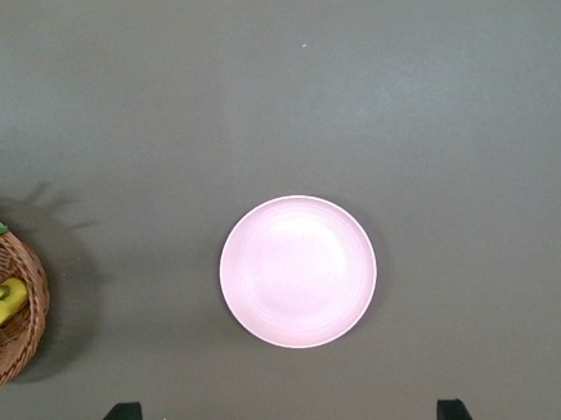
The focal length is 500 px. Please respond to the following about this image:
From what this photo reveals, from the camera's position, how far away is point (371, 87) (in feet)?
2.05

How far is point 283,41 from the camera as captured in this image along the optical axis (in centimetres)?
62.7

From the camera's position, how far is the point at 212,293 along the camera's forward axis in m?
0.66

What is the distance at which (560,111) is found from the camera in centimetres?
61.2

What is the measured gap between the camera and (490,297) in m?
0.64

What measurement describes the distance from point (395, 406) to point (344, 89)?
430mm

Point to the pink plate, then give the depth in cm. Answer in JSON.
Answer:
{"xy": [296, 270], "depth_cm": 64.2}

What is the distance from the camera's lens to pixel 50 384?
2.257 ft

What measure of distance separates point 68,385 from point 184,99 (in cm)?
41.4

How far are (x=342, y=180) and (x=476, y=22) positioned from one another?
258 mm

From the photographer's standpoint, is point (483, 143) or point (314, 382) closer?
point (483, 143)

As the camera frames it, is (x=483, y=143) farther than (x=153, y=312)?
No

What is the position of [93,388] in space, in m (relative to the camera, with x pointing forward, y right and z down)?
(0.685, -0.252, 0.243)

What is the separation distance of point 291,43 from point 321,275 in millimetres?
295

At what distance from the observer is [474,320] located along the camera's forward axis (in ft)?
2.11

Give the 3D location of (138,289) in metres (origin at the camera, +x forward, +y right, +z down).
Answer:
(0.667, -0.185, 0.105)

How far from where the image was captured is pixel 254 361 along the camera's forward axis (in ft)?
2.19
